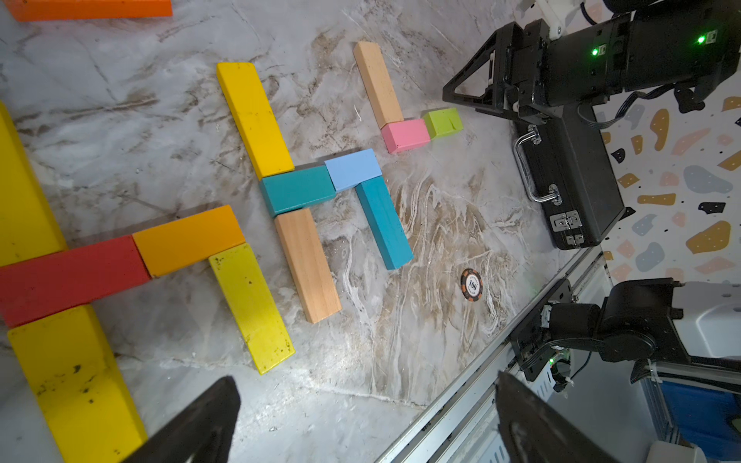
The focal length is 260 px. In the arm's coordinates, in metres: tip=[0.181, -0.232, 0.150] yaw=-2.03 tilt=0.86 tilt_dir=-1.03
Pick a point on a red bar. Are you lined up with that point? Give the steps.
Red bar: pixel (68, 276)
Spot straight below the gripper: (278, 345)
Error right in the picture ≈ -0.119 m
Error up in the picture ≈ 0.044 m
Picture right, in the arm's axes = (cos(yaw), sin(yaw)) = (cos(-2.03), sin(-2.03)) = (-0.443, -0.896)
Picture up, in the arm's axes = (-sin(yaw), cos(yaw)) = (0.896, -0.443)
Move = error right × picture right + error up × picture up = -0.119 × (-0.443, -0.896) + 0.044 × (0.896, -0.443) = (0.092, 0.087) m
Goal = tip + move = (0.181, -0.232) + (0.092, 0.087) = (0.273, -0.145) m
Distance to move = √(0.092² + 0.087²) = 0.127 m
Lined up (within 0.02 m)? 0.127 ≥ 0.02, so no
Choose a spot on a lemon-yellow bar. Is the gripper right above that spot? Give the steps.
Lemon-yellow bar: pixel (252, 307)
Spot straight below the gripper: (278, 345)
Error right in the picture ≈ -0.021 m
Error up in the picture ≈ 0.026 m
Picture right, in the arm's axes = (cos(yaw), sin(yaw)) = (cos(-2.03), sin(-2.03)) = (-0.443, -0.896)
Picture up, in the arm's axes = (-sin(yaw), cos(yaw)) = (0.896, -0.443)
Move = error right × picture right + error up × picture up = -0.021 × (-0.443, -0.896) + 0.026 × (0.896, -0.443) = (0.033, 0.007) m
Goal = tip + move = (0.181, -0.232) + (0.033, 0.007) = (0.214, -0.225) m
Distance to move = √(0.033² + 0.007²) = 0.034 m
Lined up (within 0.02 m)? 0.034 ≥ 0.02, so no
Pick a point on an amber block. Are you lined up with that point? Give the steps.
Amber block: pixel (189, 239)
Spot straight below the gripper: (278, 345)
Error right in the picture ≈ -0.065 m
Error up in the picture ≈ 0.071 m
Picture right, in the arm's axes = (cos(yaw), sin(yaw)) = (cos(-2.03), sin(-2.03)) = (-0.443, -0.896)
Picture up, in the arm's axes = (-sin(yaw), cos(yaw)) = (0.896, -0.443)
Move = error right × picture right + error up × picture up = -0.065 × (-0.443, -0.896) + 0.071 × (0.896, -0.443) = (0.092, 0.027) m
Goal = tip + move = (0.181, -0.232) + (0.092, 0.027) = (0.273, -0.205) m
Distance to move = √(0.092² + 0.027²) = 0.096 m
Lined up (within 0.02 m)? 0.096 ≥ 0.02, so no
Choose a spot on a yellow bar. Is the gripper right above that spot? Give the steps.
Yellow bar: pixel (255, 118)
Spot straight below the gripper: (278, 345)
Error right in the picture ≈ -0.032 m
Error up in the picture ≈ 0.169 m
Picture right, in the arm's axes = (cos(yaw), sin(yaw)) = (cos(-2.03), sin(-2.03)) = (-0.443, -0.896)
Picture up, in the arm's axes = (-sin(yaw), cos(yaw)) = (0.896, -0.443)
Move = error right × picture right + error up × picture up = -0.032 × (-0.443, -0.896) + 0.169 × (0.896, -0.443) = (0.166, -0.046) m
Goal = tip + move = (0.181, -0.232) + (0.166, -0.046) = (0.347, -0.278) m
Distance to move = √(0.166² + (-0.046)²) = 0.172 m
Lined up (within 0.02 m)? 0.172 ≥ 0.02, so no
